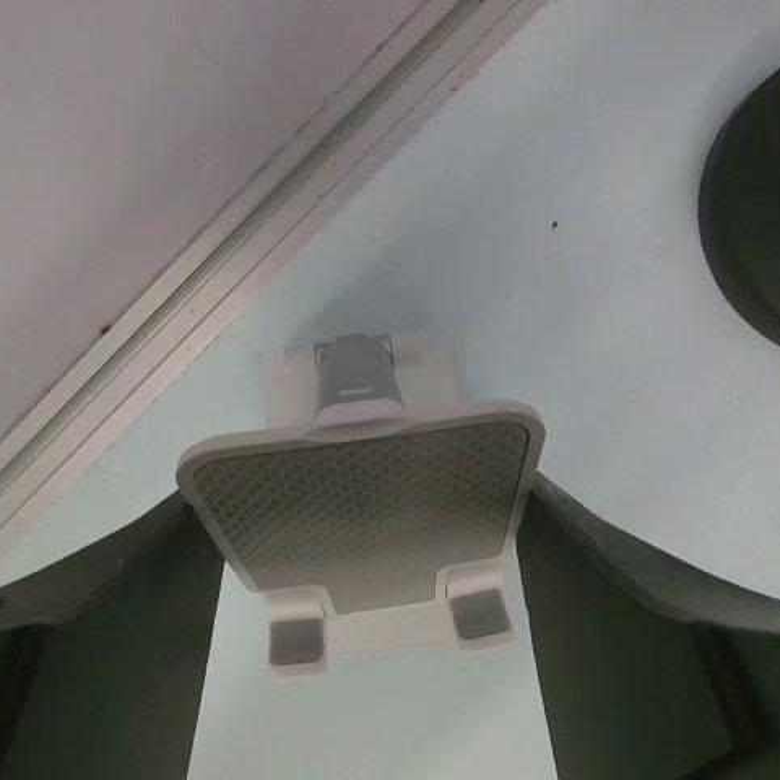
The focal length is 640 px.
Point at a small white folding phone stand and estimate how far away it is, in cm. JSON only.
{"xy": [369, 511], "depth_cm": 12.8}
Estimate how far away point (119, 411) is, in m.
0.27
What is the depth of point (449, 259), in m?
0.24
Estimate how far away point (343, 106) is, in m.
0.28
